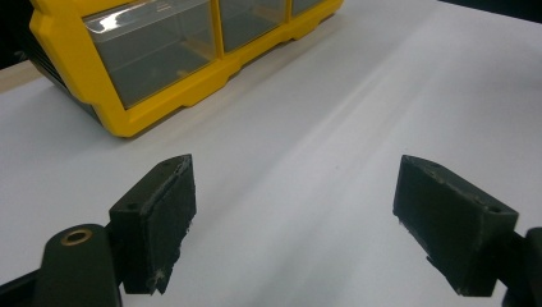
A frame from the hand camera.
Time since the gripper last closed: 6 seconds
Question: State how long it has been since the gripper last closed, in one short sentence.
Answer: The gripper last closed 6 seconds ago.

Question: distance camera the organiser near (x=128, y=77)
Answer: 22.8cm

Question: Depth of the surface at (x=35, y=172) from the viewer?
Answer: 23.2cm

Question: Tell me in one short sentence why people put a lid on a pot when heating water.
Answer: A lid traps heat so the water warms up faster.

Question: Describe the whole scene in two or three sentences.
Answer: Two black gripper fingers reach in from the lower left and right over a plain, pale surface. At the top left is part of a yellow case with clear, see-through panels. The area between the fingers is empty.

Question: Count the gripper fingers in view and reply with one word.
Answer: Two

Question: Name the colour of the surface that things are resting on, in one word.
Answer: White

